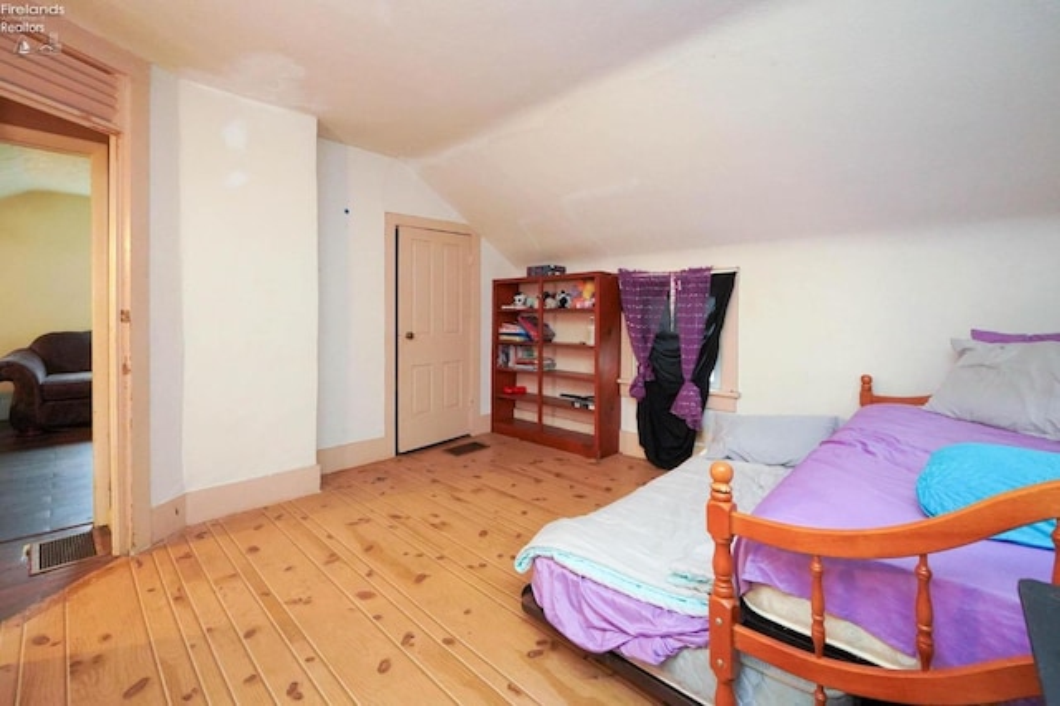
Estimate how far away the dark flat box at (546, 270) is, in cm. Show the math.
Endpoints: (526, 271), (566, 269)
Real span: about 37.5 cm
Span in the image = sqrt((566 - 526)^2 + (271 - 269)^2) = 40 px
Focal length: about 450 px
Distance = focal length * real span / span in the image = 450 * 37.5 / 40 = 421.9 cm
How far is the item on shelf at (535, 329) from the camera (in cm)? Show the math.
Endpoints: (518, 316), (552, 341)
Real span: about 41.7 cm
Span in the image = sqrt((552 - 518)^2 + (341 - 316)^2) = 42 px
Distance = focal length * real span / span in the image = 450 * 41.7 / 42 = 446.8 cm
